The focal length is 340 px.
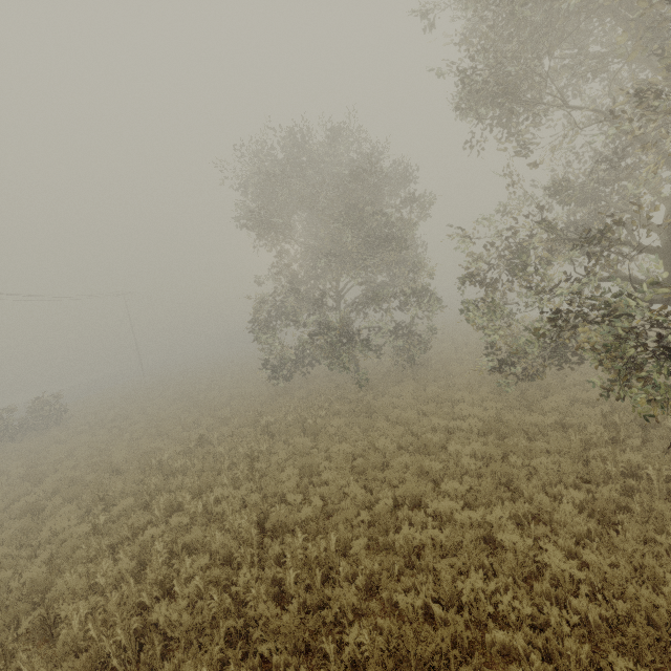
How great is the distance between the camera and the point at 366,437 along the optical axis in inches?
475

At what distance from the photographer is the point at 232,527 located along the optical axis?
8.25m

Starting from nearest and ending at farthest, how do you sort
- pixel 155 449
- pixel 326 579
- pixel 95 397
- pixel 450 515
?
pixel 326 579 → pixel 450 515 → pixel 155 449 → pixel 95 397

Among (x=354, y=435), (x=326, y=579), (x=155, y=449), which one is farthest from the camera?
(x=155, y=449)

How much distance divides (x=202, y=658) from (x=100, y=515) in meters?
6.63

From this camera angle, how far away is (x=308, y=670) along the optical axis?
493cm

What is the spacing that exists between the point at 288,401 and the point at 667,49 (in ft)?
54.4

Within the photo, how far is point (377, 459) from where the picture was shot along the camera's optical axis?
32.5ft

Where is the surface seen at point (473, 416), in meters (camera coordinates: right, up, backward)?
(4.73, -2.79, -11.50)

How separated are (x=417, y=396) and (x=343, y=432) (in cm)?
400

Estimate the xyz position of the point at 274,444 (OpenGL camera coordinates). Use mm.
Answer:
(-2429, -4298, -13289)

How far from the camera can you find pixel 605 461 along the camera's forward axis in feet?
24.0

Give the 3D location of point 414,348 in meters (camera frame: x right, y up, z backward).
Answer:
(4.27, -0.71, -18.08)

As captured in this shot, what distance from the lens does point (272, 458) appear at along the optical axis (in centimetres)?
1128

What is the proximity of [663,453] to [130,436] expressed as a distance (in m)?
22.6

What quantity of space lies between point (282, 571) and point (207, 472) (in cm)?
608

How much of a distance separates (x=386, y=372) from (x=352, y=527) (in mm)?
12578

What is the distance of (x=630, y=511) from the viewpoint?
652 centimetres

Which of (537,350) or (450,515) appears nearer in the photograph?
(450,515)

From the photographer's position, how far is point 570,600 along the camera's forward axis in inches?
194

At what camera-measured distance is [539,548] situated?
19.2 ft

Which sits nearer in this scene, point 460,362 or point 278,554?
point 278,554

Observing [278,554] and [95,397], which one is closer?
[278,554]
